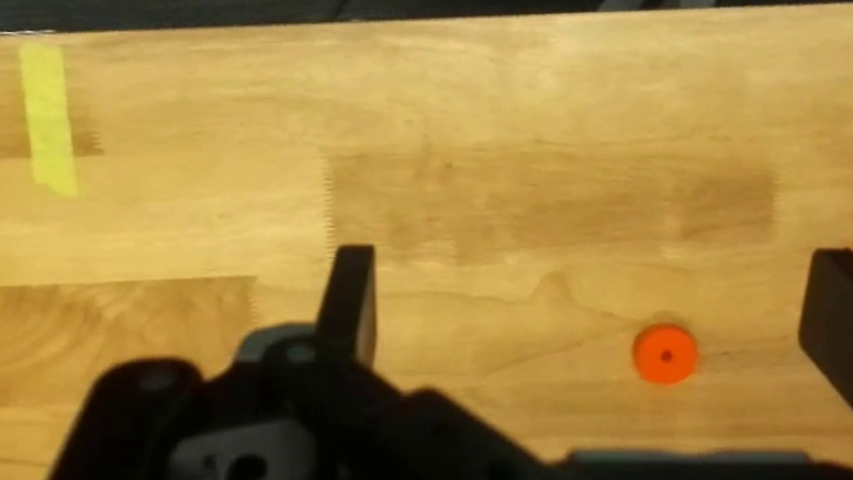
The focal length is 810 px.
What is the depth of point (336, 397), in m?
0.104
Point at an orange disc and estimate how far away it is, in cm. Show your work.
Location: (666, 349)
Opposite edges: (633, 354), (697, 354)
Size in pixels = 697 - 633 = 64 px
True size ~ 3.8 cm
Depth = focal length * true size / size in pixels = 810 * 3.8 / 64 = 48.1 cm
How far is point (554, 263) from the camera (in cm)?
49.1
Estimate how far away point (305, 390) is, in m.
0.107
